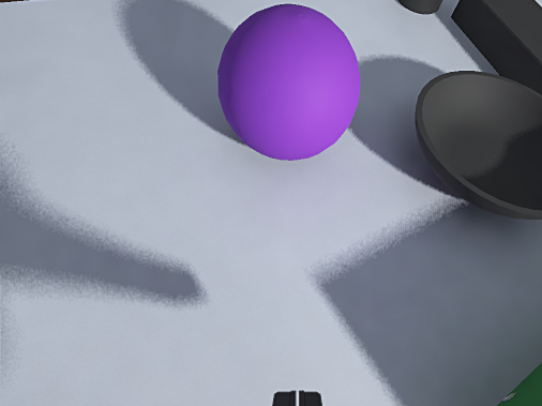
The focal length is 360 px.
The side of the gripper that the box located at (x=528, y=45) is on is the right.
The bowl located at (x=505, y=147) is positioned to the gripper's right.
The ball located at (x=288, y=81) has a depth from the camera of 11.9 centimetres.
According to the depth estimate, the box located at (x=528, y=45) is 21.2 centimetres from the camera.
